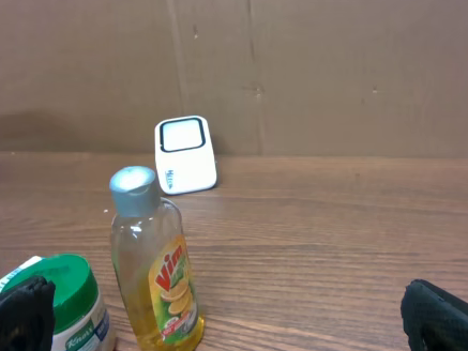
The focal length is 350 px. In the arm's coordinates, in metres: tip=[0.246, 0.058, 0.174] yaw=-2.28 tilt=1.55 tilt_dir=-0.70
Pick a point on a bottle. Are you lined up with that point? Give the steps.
Bottle: at (150, 260)
Going straight down, the gripper lands: below the picture
Offset right in the picture ~ -0.069 m
Offset up in the picture ~ 0.117 m
Picture right, in the arm's axes = (cos(yaw), sin(yaw)) = (cos(-2.28), sin(-2.28)) = (-0.651, -0.759)
Picture up, in the arm's axes = (-sin(yaw), cos(yaw)) = (0.759, -0.651)
Move = offset right * picture right + offset up * picture up = -0.069 * (-0.651, -0.759) + 0.117 * (0.759, -0.651) = (0.134, -0.024) m
Goal = tip + move = (0.246, 0.058) + (0.134, -0.024) = (0.380, 0.034) m
Length of the move = sqrt(0.134**2 + (-0.024)**2) = 0.136 m
Lined up (within 0.02 m)? 0.136 >= 0.02, so no
